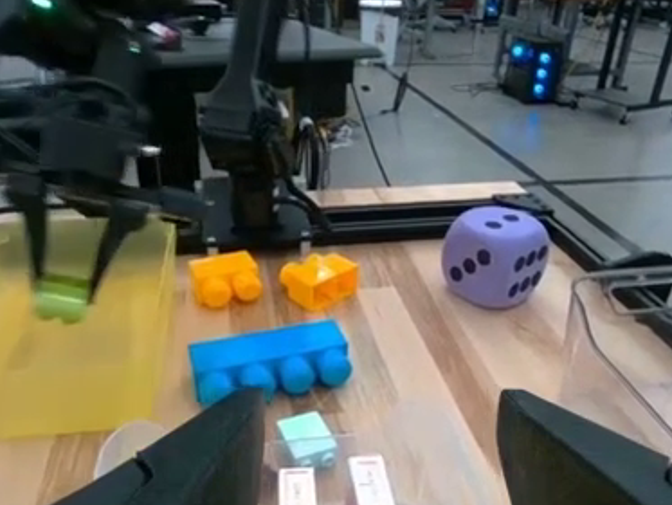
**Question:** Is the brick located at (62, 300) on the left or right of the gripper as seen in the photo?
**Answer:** Left

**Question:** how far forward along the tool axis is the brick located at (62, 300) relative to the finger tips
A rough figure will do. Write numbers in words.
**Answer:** Three hundred millimetres

